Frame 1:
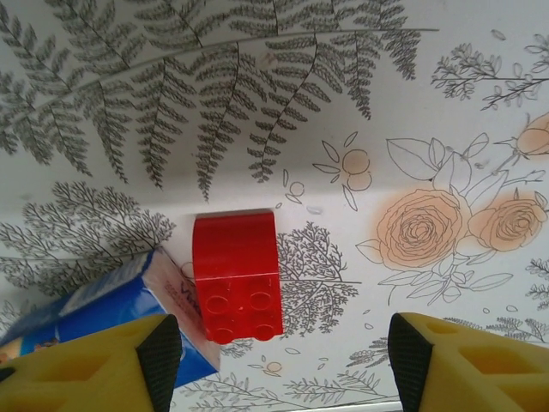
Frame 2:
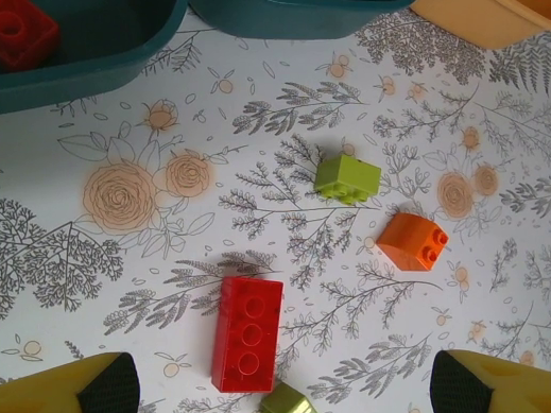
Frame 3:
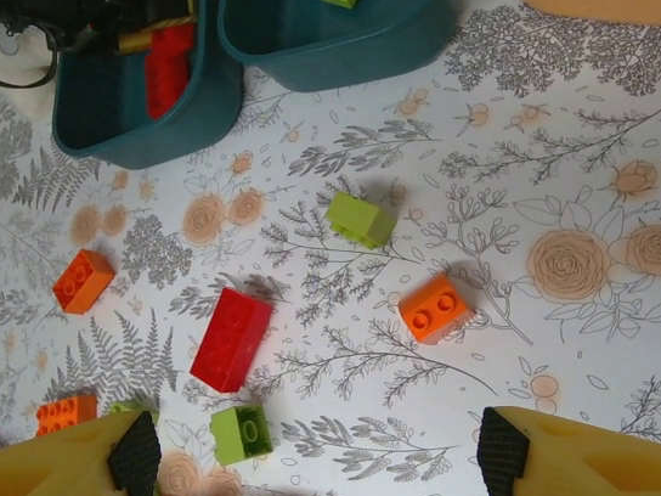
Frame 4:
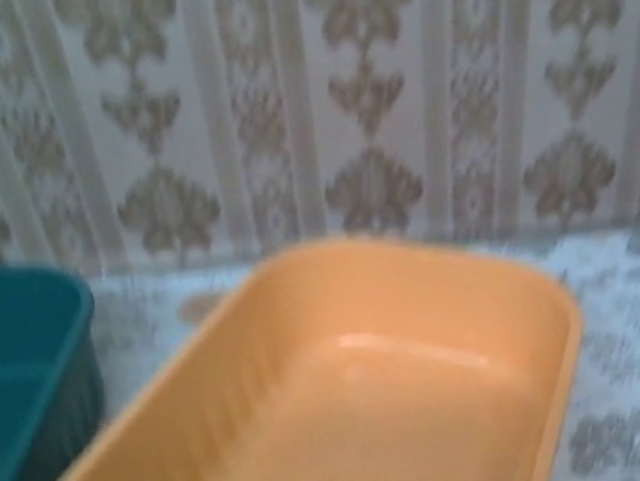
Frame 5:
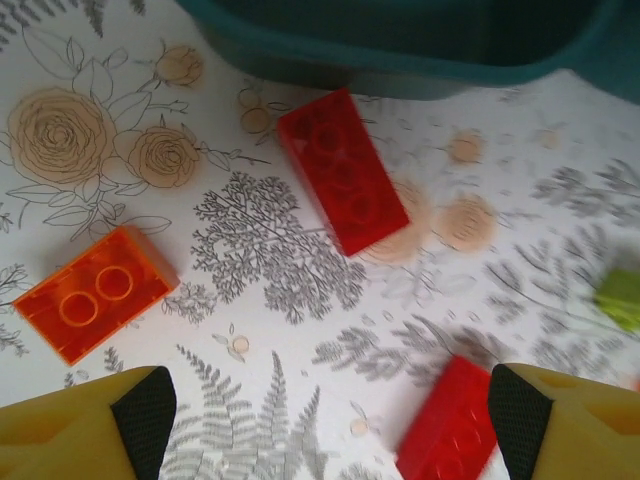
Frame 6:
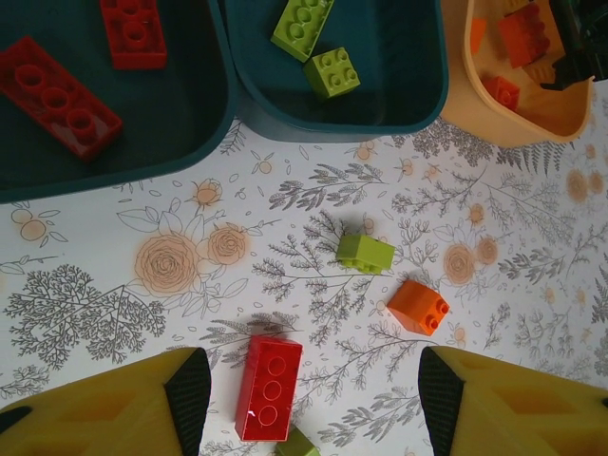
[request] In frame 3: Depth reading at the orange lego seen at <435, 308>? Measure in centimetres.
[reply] 25.1
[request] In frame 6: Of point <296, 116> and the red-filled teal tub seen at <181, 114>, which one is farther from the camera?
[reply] point <296, 116>
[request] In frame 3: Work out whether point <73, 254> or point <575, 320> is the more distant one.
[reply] point <73, 254>
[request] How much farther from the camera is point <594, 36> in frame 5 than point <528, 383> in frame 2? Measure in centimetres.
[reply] 6.0
